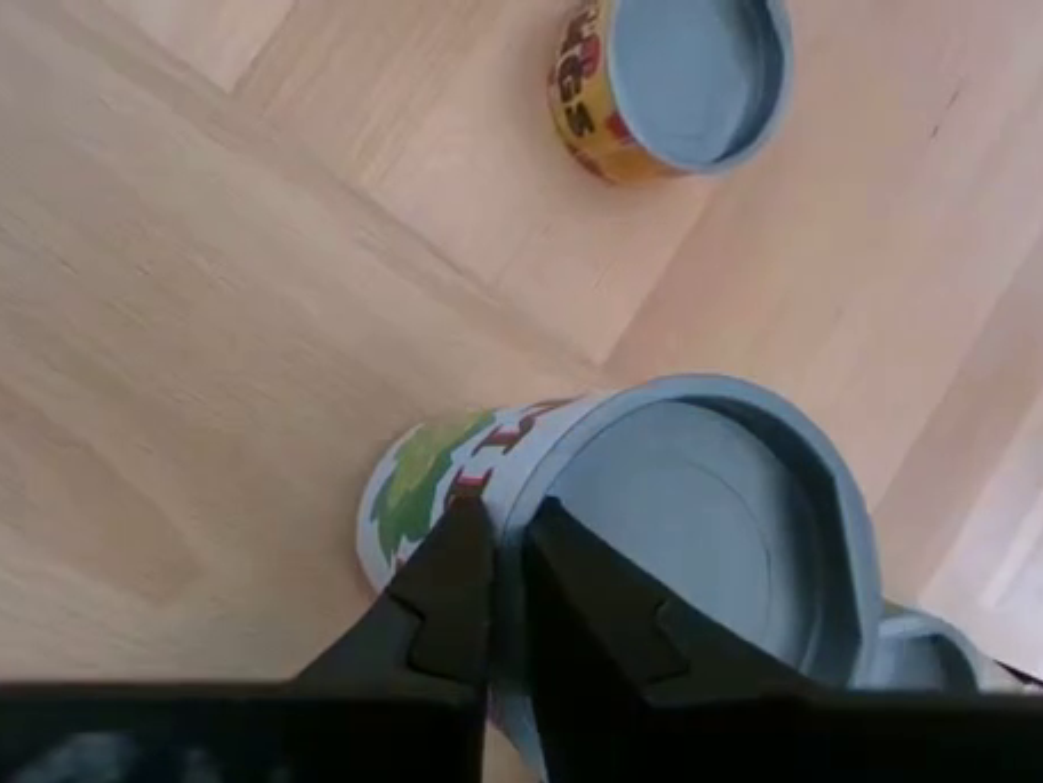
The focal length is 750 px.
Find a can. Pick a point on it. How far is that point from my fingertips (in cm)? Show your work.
Where the fingertips would meet: at (501, 537), depth: about 10.9 cm
Can: at (669, 72), depth: about 21.4 cm
Forward = object depth - fingertip depth = 21.4 - 10.9 = 10.5 cm
Right of the fingertips: about 5.9 cm
Down from the fingertips: about -11.6 cm
Straight-line distance = sqrt(forward^2 + right^2 + down^2) = sqrt(10.5^2 + 5.9^2 + (-11.6)^2) = 16.7 cm
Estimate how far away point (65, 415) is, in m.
0.153
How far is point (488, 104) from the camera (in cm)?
22.4
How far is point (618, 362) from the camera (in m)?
0.249
